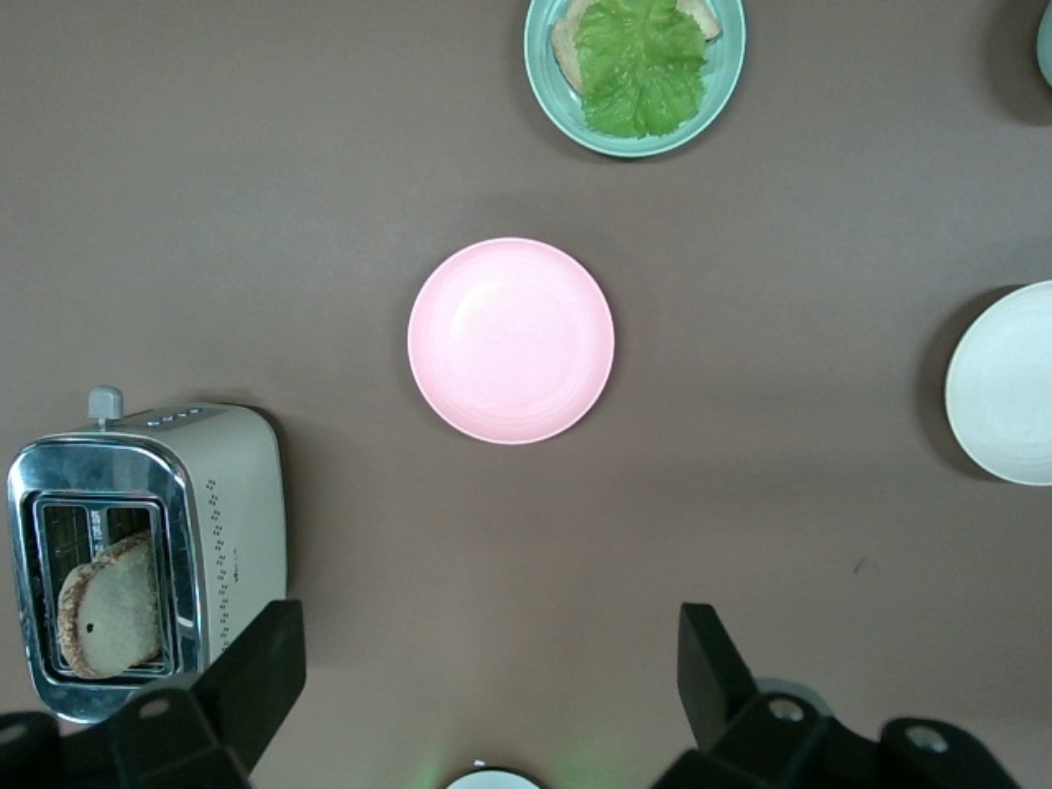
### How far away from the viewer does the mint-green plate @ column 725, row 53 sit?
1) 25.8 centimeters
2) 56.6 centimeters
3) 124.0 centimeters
2) 56.6 centimeters

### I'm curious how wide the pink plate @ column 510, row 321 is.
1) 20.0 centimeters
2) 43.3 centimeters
1) 20.0 centimeters

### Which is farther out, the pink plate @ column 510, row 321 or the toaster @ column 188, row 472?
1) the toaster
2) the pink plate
2) the pink plate

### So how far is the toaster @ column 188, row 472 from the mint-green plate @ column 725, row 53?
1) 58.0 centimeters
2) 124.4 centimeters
1) 58.0 centimeters

